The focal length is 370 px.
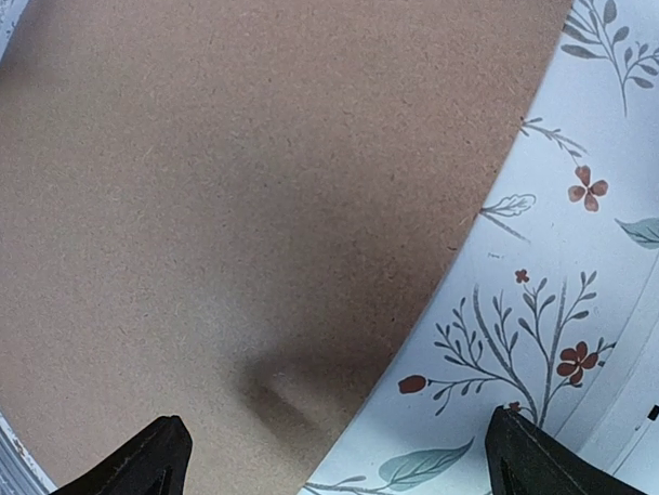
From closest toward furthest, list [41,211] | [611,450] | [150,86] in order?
[611,450] → [150,86] → [41,211]

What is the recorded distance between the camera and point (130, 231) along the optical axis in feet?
0.41

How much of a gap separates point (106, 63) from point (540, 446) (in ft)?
0.67

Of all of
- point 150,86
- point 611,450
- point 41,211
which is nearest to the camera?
point 611,450

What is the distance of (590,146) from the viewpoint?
0.273ft

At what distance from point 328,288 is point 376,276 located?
0.01 meters

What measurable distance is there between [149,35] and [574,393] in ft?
0.65

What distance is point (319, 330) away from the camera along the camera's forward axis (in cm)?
10.6

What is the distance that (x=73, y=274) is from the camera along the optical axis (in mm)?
137

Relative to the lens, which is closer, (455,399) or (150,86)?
(455,399)

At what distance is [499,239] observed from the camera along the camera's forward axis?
9.2 centimetres

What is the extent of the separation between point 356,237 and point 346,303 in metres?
0.02

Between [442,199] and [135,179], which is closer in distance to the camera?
[442,199]

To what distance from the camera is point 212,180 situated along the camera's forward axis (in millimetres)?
114

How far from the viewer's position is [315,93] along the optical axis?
0.10 m

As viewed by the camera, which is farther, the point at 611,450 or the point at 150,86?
the point at 150,86

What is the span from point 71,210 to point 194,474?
12.4 cm

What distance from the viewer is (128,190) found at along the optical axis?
0.12 meters

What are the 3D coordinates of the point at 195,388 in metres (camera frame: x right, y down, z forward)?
(-0.048, 0.050, 0.120)

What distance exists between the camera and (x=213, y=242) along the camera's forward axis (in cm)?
11.4

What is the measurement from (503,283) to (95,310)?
0.15 meters

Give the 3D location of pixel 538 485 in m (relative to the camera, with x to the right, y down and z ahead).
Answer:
(0.051, 0.058, 0.067)

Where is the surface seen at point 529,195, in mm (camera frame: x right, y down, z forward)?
(54, -14, 89)
